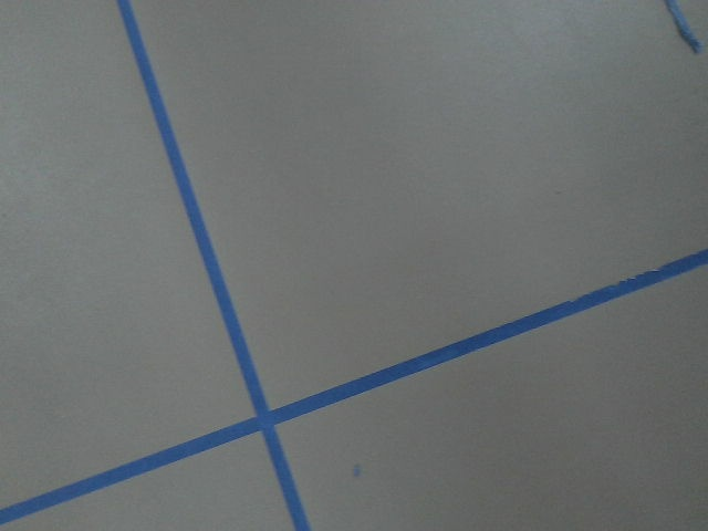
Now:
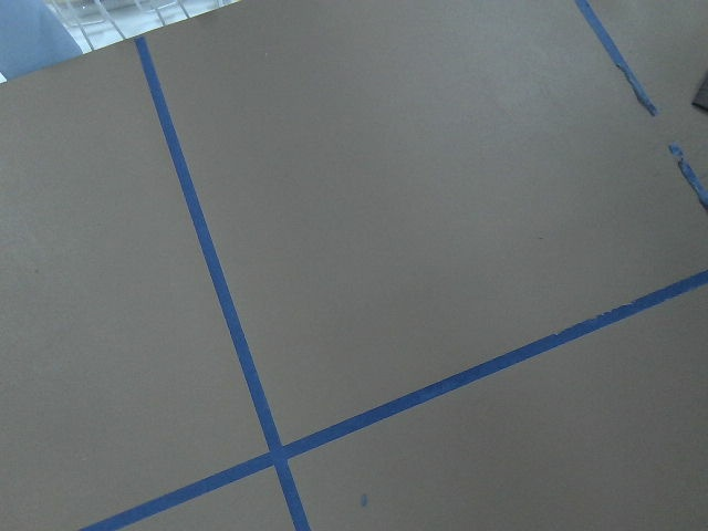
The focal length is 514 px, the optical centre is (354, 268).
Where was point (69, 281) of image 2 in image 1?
[38, 228]
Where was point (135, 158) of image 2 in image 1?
[108, 90]
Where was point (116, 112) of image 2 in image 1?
[87, 36]
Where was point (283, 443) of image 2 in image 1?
[271, 407]
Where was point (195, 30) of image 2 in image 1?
out of view
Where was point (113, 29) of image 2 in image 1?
out of view
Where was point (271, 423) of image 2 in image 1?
[258, 386]
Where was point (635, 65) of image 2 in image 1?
out of view
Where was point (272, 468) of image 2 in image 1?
[259, 433]
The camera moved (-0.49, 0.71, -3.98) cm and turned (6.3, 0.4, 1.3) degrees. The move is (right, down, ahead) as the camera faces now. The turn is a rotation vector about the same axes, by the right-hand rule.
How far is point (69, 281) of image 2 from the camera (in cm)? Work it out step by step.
Match in image 1: (38, 228)
Lens distortion: small
Without the rotation = (38, 228) rotated by (-6.3, -0.4, -1.3) degrees = (33, 292)
Disparity in x = 33 − 69 = -36 px
Pixels from centre = 33 − 354 = -321 px
Depth = (focal length × move right − pixels from centre × move ahead) / disparity = (514 × (-0.49) − (-321) × (-3.98)) / (-36) = (-251.86 − 1277.58) / (-36) = -1529.44 / (-36) = 42.5 cm
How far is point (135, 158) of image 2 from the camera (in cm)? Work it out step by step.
Match in image 1: (108, 90)
Lens distortion: small
Without the rotation = (108, 90) rotated by (-6.3, -0.4, -1.3) degrees = (108, 156)
Disparity in x = 108 − 135 = -27 px
Pixels from centre = 108 − 354 = -246 px
Depth = (focal length × move right − pixels from centre × move ahead) / disparity = (514 × (-0.49) − (-246) × (-3.98)) / (-27) = (-251.86 − 979.08) / (-27) = -1230.94 / (-27) = 45.6 cm
